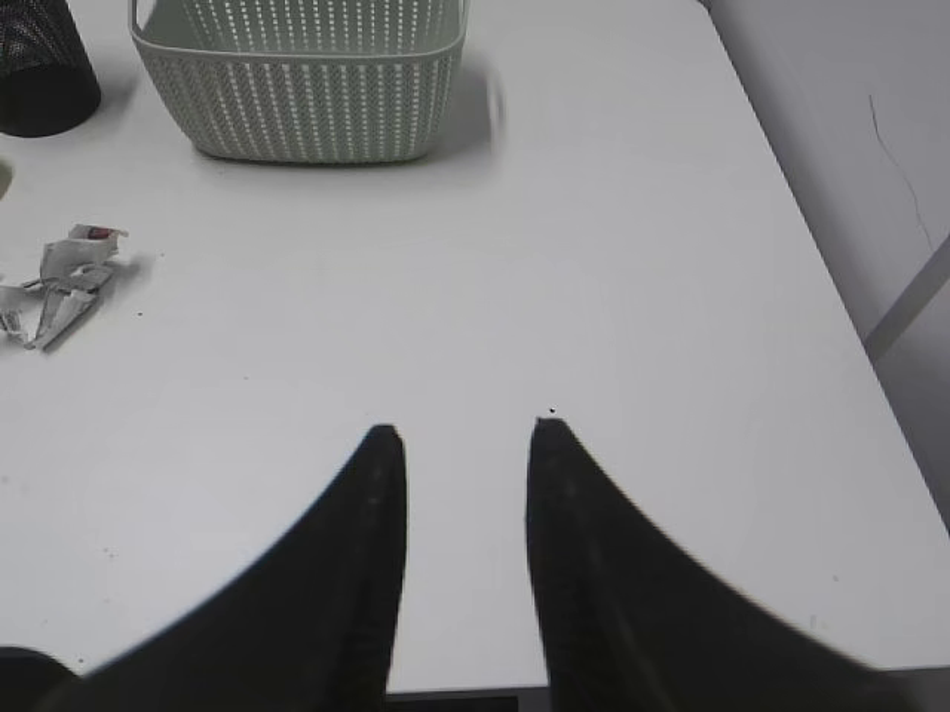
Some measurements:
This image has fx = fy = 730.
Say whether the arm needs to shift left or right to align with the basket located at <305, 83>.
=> left
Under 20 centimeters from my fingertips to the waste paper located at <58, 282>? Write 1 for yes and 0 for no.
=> 0
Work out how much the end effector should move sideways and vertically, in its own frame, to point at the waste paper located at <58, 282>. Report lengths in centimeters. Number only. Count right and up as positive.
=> -22.3, -7.2
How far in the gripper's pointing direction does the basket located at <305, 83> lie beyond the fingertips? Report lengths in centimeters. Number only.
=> 36.3
